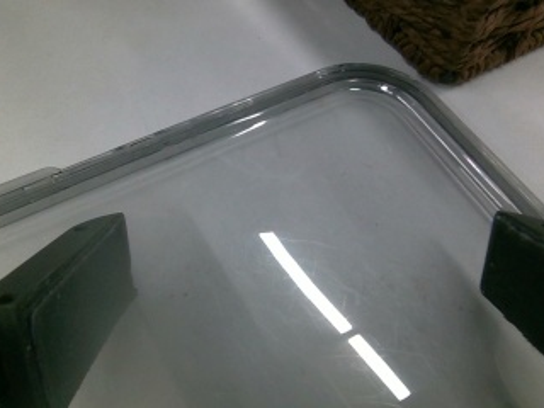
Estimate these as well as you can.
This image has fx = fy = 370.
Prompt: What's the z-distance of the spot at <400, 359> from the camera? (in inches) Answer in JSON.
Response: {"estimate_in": 3.7}

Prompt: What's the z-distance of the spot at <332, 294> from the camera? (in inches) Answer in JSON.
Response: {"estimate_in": 4.0}

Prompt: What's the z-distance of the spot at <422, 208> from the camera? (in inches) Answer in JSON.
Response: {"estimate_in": 4.5}

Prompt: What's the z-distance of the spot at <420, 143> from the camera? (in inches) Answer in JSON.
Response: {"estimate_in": 4.9}

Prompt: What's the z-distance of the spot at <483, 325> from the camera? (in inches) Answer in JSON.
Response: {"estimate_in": 3.9}

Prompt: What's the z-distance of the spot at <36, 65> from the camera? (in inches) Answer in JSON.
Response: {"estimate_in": 5.8}

